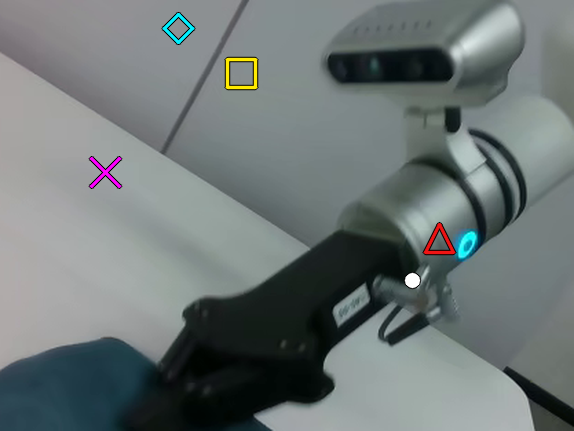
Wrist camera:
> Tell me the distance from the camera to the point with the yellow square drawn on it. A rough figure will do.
Estimated at 754 millimetres.
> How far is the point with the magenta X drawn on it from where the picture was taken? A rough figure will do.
About 650 millimetres.
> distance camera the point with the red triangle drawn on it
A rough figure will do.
It's roughly 434 millimetres from the lens.
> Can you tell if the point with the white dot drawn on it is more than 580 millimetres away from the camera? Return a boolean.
False
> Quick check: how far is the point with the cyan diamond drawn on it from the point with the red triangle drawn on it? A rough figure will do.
Estimated: 407 millimetres.
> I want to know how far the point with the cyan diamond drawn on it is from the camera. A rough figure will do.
About 754 millimetres from the camera.
